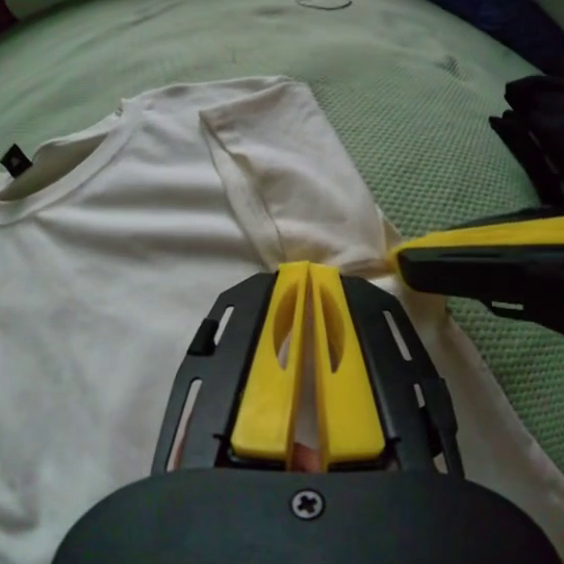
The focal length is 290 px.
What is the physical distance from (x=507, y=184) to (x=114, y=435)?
43.1cm

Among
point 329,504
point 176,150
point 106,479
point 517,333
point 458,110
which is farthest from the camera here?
point 458,110

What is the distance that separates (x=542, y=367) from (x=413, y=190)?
0.201 metres

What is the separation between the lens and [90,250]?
8.20 inches

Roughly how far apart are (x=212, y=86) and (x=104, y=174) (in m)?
0.156

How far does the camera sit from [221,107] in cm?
27.2

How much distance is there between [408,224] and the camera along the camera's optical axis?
0.761 feet

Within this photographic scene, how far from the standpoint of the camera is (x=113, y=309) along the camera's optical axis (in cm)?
19.4

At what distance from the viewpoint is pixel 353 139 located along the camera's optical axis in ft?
0.898

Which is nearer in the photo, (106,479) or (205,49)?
(106,479)

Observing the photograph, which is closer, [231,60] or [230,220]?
[230,220]

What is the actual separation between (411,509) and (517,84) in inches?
15.35

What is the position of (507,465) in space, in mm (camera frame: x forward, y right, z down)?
(150, 164, 138)

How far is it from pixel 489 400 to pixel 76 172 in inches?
15.83

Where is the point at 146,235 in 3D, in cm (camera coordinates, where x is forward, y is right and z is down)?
(21.7, -10.7, -3.6)

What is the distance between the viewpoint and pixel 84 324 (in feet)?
0.616

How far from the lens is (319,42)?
0.395 metres

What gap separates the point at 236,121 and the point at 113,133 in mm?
128

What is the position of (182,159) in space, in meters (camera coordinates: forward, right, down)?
(0.244, -0.091, -0.109)

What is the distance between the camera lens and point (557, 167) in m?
0.214

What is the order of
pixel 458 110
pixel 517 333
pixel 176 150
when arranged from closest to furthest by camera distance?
pixel 517 333 < pixel 176 150 < pixel 458 110

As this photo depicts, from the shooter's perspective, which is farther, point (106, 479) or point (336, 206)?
point (336, 206)

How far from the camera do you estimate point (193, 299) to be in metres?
0.201
